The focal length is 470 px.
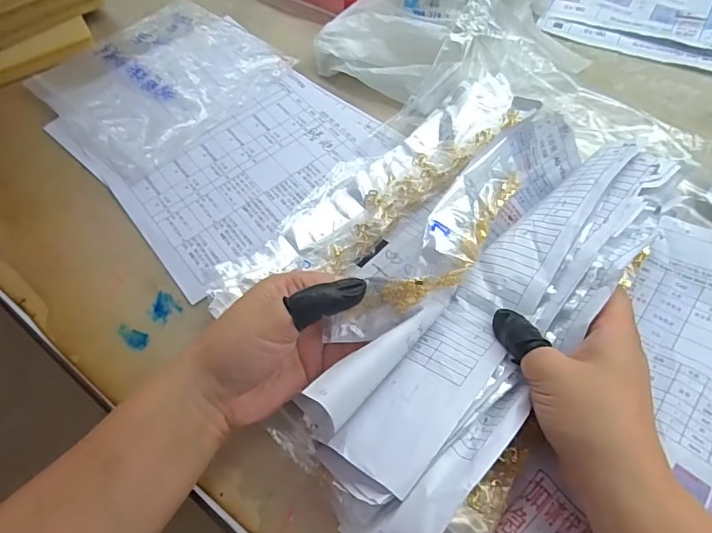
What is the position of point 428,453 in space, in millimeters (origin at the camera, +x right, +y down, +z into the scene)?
(37, 94, 236)

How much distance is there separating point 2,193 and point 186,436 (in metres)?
0.334

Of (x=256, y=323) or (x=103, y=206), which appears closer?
(x=256, y=323)

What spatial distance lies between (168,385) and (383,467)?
0.392 ft

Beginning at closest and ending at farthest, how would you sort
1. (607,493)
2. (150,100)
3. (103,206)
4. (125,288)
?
(607,493) → (125,288) → (103,206) → (150,100)

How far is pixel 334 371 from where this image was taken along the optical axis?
0.245 metres

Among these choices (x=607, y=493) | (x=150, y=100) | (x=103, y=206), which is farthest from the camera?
(x=150, y=100)

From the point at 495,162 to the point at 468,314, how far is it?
0.114m

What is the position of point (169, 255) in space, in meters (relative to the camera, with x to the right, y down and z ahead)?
(-0.148, -0.009, 0.376)

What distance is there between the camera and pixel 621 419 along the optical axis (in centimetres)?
21.9

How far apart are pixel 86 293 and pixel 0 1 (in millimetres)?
331

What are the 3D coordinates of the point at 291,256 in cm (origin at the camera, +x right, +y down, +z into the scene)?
(-4.8, -0.7, 35.6)

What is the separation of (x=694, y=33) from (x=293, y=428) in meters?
0.526

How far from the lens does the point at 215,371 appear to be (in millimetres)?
244

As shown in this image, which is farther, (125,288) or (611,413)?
(125,288)

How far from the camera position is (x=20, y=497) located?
0.240 meters

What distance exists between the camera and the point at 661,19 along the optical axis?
19.06 inches

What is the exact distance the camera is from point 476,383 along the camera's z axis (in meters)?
0.257

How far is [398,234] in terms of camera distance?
1.219ft

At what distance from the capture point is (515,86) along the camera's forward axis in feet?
1.397

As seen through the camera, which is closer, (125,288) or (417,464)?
(417,464)

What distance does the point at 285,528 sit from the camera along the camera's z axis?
0.898 ft

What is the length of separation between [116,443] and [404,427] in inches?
5.83
